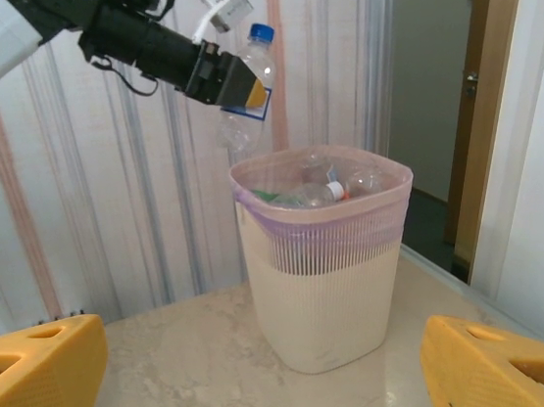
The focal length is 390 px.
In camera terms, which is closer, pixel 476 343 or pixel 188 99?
pixel 476 343

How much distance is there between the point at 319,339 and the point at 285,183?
0.903ft

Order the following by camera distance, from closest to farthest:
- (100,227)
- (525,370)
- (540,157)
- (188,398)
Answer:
1. (525,370)
2. (188,398)
3. (540,157)
4. (100,227)

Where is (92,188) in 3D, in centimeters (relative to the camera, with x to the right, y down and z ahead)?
(-34.1, -2.9, 72.2)

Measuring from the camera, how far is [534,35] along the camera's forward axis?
0.63 meters

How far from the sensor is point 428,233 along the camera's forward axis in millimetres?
2531

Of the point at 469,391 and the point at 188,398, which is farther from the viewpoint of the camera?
the point at 188,398

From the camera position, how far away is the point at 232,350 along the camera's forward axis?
67.4 cm

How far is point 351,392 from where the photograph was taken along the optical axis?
23.06 inches

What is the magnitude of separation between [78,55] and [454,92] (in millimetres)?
2384

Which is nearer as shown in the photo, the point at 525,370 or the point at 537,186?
the point at 525,370

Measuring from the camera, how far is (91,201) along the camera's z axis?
2.394 feet

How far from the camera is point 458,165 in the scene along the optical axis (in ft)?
6.97

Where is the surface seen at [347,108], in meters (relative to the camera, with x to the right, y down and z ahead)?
(0.173, -0.219, 0.885)

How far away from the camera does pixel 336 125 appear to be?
892 mm

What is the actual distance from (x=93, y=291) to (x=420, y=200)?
267.0 centimetres

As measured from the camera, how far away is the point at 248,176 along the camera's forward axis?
0.66 metres

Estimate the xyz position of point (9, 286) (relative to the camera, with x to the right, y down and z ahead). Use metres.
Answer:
(-0.505, 0.159, 0.724)

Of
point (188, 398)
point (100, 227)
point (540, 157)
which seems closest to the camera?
point (188, 398)

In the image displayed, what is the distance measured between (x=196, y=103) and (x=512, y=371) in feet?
2.42

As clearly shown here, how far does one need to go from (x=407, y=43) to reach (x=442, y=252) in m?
1.48

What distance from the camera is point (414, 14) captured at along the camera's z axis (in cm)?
259.3

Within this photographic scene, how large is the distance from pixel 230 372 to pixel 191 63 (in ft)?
1.58
